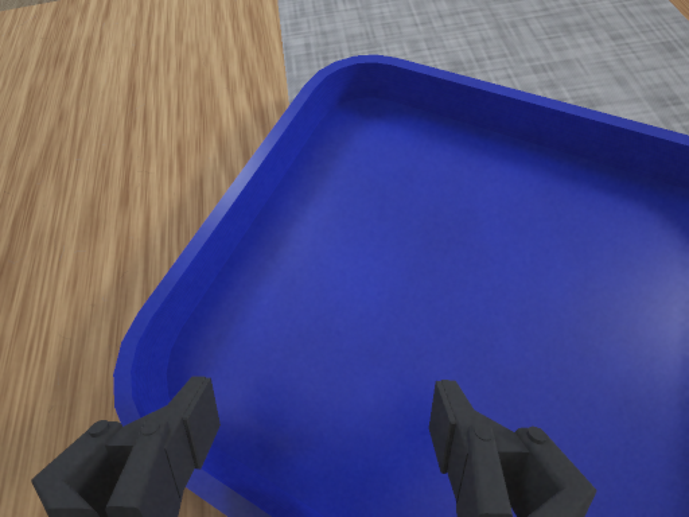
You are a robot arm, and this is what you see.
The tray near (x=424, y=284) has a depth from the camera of 6.8 in.
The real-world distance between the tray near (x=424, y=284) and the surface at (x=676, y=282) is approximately 5.2 in.
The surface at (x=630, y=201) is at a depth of 7.3 in.
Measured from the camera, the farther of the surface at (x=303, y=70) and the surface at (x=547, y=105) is the surface at (x=303, y=70).
